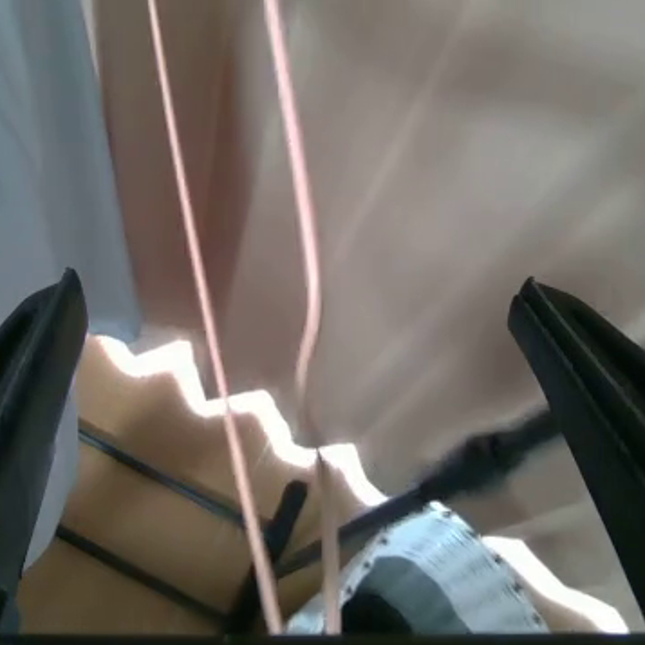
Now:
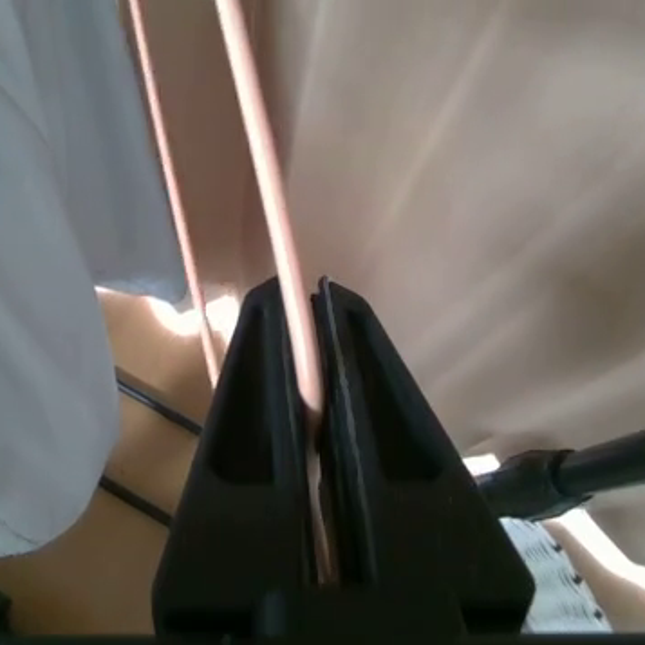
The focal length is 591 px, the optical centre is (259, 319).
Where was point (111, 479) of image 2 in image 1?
[62, 526]
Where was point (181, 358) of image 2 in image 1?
[137, 402]
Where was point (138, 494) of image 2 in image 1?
[90, 540]
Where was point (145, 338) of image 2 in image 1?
[99, 382]
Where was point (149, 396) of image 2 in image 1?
[101, 440]
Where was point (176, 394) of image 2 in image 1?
[128, 437]
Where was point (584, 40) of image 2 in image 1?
[491, 113]
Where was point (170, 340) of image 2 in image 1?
[124, 383]
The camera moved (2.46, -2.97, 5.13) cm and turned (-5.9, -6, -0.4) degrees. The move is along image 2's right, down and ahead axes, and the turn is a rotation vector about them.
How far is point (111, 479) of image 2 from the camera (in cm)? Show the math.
In image 1: (62, 526)
Lens distortion: small
With the camera's turn undone = (62, 526) rotated by (5.9, 6, 0.4) degrees = (132, 454)
Shift in y = 454 − 479 = -25 px
Pixels from centre = 454 − 319 = 135 px
Depth = (focal length × move down − pixels from centre × move ahead) ÷ shift = (591 × (-2.97) − 135 × 5.13) ÷ (-25) = (-1755.27 − 692.55) ÷ (-25) = -2447.82 ÷ (-25) = 97.9 cm
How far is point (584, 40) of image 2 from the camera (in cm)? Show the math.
In image 1: (491, 113)
Lens distortion: small
With the camera's turn undone = (491, 113) rotated by (5.9, 6, 0.4) degrees = (580, 31)
Shift in y = 31 − 40 = -9 px, too small to triangulate
Depth ≈ 41.2 cm
